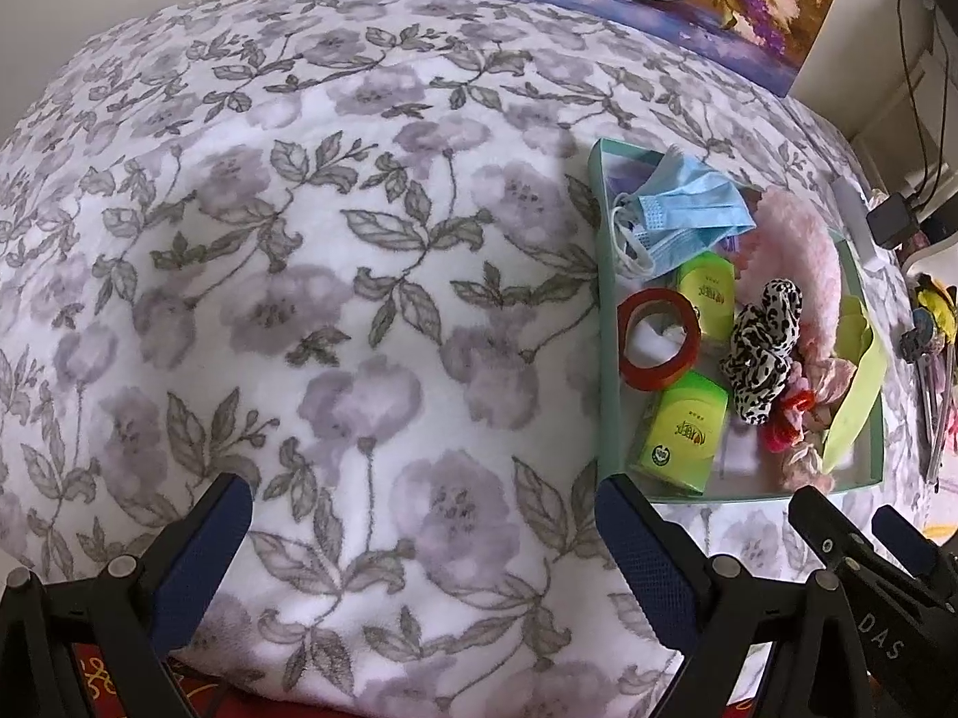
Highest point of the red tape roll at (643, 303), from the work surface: 4.0 centimetres
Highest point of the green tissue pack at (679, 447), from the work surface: 2.6 centimetres
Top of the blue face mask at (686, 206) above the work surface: 6.3 centimetres
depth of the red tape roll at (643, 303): 21.6 centimetres
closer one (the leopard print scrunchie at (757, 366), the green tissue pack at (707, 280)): The leopard print scrunchie
